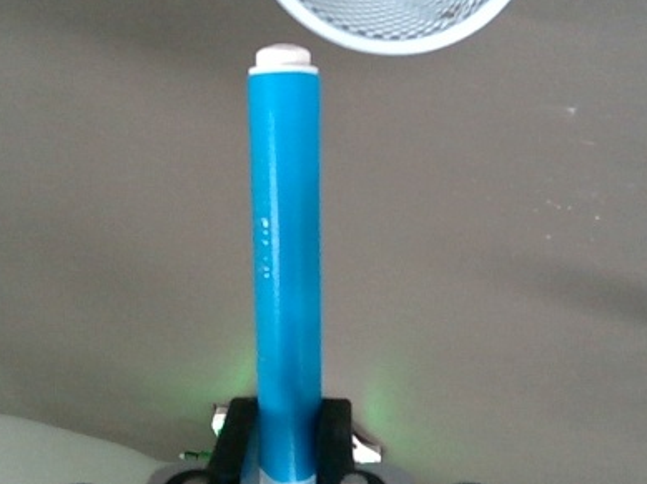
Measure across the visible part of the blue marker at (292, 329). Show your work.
Real size ≈ 1.4 cm
Opposite edges: (257, 330), (320, 329)
Apparent size = √((320 - 257)² + (330 - 329)²) = 63 px
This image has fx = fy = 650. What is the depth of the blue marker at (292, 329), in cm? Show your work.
Distance from the camera = focal length · real size / apparent size = 650 · 1.4 / 63 = 14.4 cm
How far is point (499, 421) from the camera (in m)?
0.61
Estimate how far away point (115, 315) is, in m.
0.61
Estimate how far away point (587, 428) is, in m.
0.59
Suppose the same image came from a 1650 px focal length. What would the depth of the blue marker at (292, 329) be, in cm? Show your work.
Distance from the camera = focal length · real size / apparent size = 1650 · 1.4 / 63 = 36.7 cm
